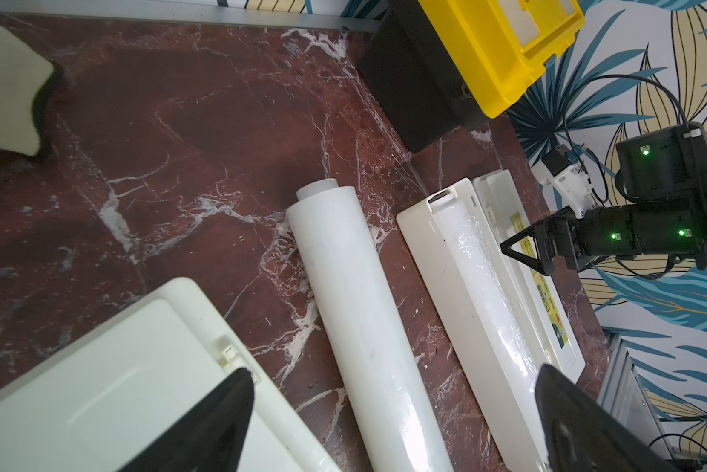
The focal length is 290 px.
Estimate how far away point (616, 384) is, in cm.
59.5
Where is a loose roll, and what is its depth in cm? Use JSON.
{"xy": [374, 324], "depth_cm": 24.7}
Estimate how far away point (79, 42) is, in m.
0.227
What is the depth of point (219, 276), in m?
0.241
